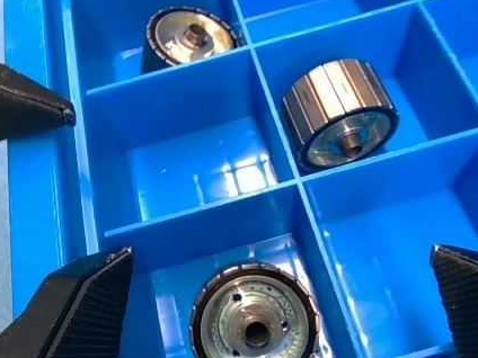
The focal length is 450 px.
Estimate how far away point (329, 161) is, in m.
0.15
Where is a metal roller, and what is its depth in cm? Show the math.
Pixel: (184, 35)
Endpoints: (145, 43), (225, 23)
Size in pixels = √((225 - 145)² + (43 - 23)²) = 82 px
Real size ≈ 3.0 cm
Distance = focal length · real size / size in pixels = 450 · 3.0 / 82 = 16.5 cm
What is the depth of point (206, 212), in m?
0.12
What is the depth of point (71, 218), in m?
0.11
